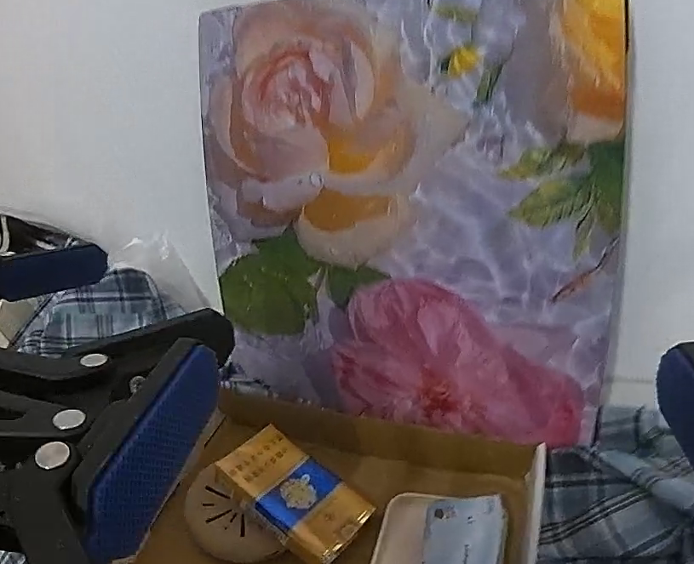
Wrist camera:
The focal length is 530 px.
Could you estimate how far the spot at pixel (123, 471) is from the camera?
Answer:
75 mm.
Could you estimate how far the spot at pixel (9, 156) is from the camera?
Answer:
606 mm.
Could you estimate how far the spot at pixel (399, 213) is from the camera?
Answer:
301 mm.
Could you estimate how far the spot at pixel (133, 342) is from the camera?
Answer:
128 mm.
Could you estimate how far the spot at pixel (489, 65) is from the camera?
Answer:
242 mm.
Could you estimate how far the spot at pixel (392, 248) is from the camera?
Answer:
312 mm.
